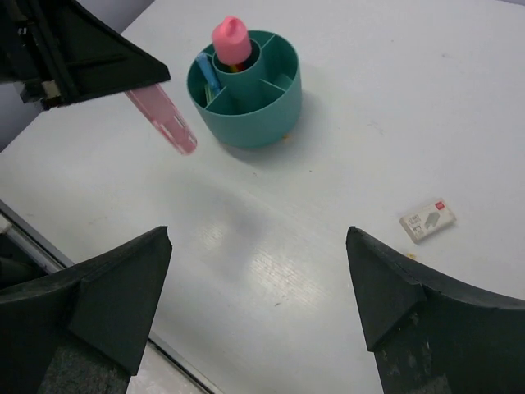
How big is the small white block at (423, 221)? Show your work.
True span ≈ 5.5 cm
Opposite edges: (407, 231), (448, 208)
Apparent span = √((448 - 407)² + (231 - 208)²) = 47 px
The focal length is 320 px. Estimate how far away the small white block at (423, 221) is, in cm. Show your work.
Distance = focal length × true span / apparent span = 320 × 5.5 / 47 = 37.4 cm
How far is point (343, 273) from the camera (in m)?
0.38
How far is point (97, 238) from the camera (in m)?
0.45
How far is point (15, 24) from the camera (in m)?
0.18
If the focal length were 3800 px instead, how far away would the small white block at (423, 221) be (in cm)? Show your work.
Distance = focal length × true span / apparent span = 3800 × 5.5 / 47 = 444.7 cm
